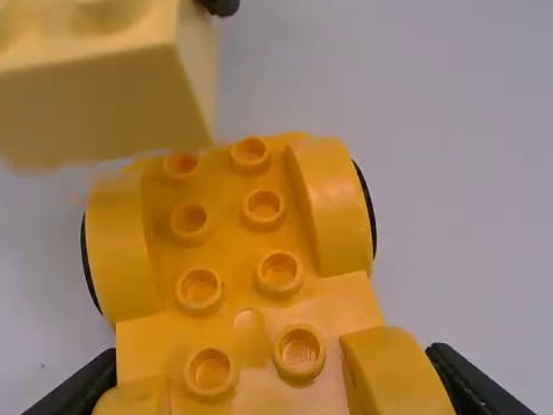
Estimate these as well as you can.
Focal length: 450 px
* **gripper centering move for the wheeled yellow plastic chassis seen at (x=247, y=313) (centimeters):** left: 0.6, then up: 1.7
